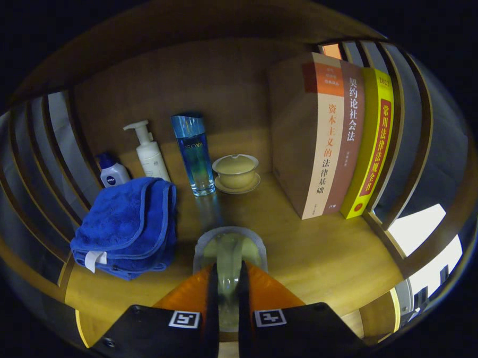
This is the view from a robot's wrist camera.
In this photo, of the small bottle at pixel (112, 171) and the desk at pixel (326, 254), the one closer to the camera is the desk.
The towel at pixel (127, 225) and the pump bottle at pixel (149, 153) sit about 18.6 centimetres from each other.
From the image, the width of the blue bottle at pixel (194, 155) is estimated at 5.0 centimetres.
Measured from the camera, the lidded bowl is 30.5 centimetres away.
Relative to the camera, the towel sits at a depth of 20.1 centimetres.
